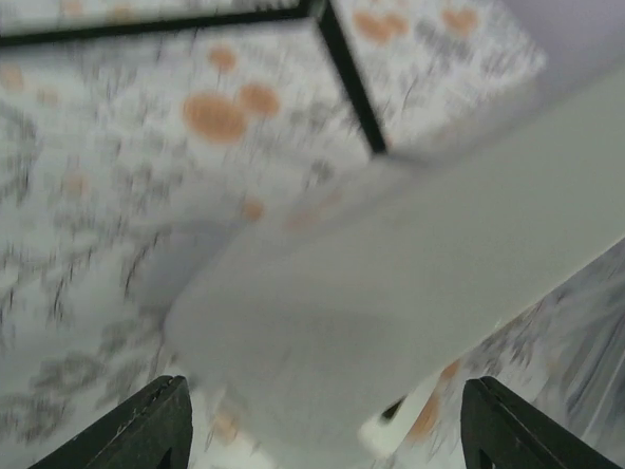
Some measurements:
What's the z-distance of point (468, 296) from the camera? Use cm. Return JSON.
=> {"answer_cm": 11.1}
Give the 3D distance separating point (565, 241) and point (141, 146). Use cm. Return JSON.
=> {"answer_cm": 22.0}
Point (141, 146) is less than 50cm from camera, true? Return JSON.
=> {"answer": true}
What's the depth to point (21, 324)? Use cm. Return JSON.
=> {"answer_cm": 18.7}
